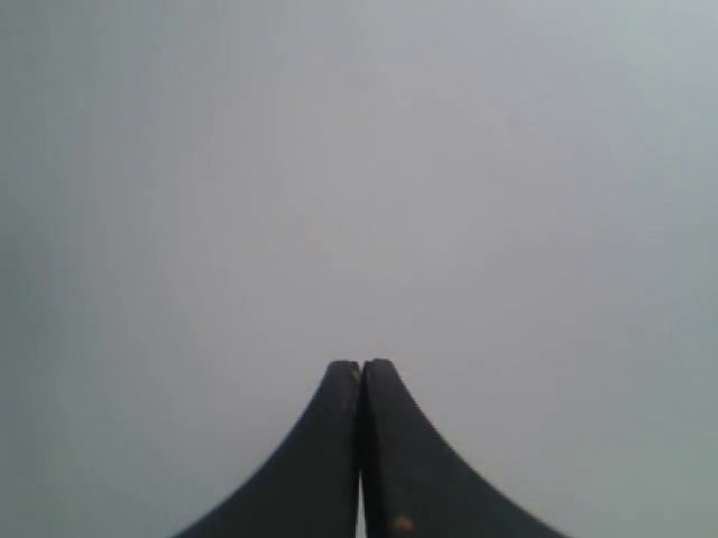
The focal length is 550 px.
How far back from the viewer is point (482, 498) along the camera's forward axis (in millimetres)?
72

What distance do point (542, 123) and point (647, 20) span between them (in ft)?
0.399

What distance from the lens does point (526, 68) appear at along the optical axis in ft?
1.647

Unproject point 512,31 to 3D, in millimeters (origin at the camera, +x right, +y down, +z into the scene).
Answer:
(139, -195, 501)

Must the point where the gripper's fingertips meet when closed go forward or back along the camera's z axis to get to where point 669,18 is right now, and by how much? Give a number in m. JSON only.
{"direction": "forward", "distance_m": 0.363}

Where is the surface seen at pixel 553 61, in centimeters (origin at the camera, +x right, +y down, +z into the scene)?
(17.6, -16.7, 49.8)

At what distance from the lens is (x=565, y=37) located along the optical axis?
0.496 m

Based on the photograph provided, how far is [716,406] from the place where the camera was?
0.506 metres

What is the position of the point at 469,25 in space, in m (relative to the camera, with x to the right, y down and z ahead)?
(0.102, -0.202, 0.505)

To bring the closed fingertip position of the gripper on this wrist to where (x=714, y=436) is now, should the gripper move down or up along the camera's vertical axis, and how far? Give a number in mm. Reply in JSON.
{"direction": "down", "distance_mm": 138}

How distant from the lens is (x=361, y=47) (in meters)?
0.519

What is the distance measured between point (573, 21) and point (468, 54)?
0.094m

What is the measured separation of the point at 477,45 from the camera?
50.6cm

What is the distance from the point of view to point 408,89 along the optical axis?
1.695ft

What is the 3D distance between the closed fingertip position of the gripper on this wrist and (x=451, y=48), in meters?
0.453

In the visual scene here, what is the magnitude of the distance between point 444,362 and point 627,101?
0.288 metres

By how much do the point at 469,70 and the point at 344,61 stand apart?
0.380 ft

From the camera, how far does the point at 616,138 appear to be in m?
0.497

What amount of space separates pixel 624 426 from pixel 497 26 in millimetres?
386

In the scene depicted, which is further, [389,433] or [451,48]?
[451,48]

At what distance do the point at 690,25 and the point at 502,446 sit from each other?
414mm

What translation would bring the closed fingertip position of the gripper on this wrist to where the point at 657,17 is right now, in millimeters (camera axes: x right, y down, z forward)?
(259, -234, 364)

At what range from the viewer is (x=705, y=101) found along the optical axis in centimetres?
48.5
